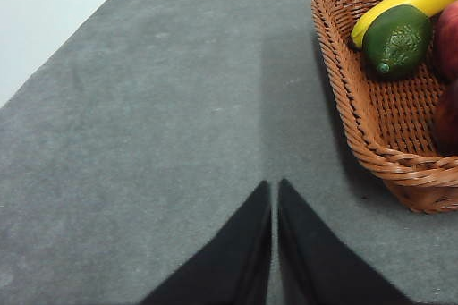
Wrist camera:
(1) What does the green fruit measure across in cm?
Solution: 5.3 cm
